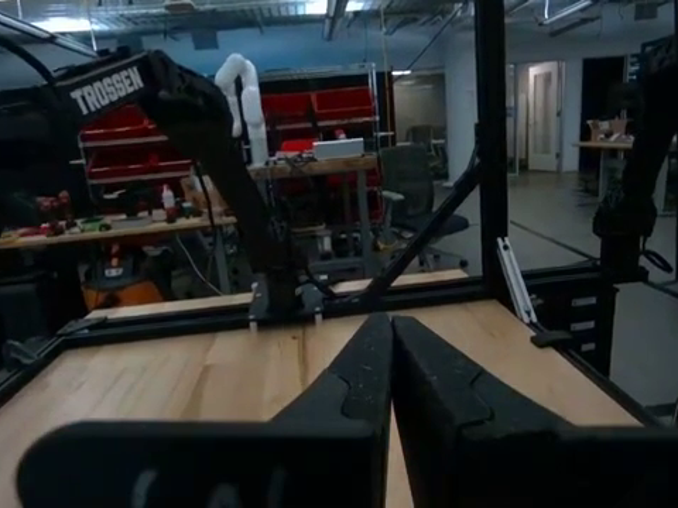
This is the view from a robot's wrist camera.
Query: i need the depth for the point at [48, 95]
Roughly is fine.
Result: roughly 35 cm
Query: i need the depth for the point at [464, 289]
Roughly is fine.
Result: roughly 81 cm
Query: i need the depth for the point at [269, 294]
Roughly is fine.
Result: roughly 79 cm
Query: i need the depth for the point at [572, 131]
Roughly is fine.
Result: roughly 507 cm
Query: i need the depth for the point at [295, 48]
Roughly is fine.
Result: roughly 504 cm
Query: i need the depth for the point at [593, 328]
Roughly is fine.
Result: roughly 81 cm
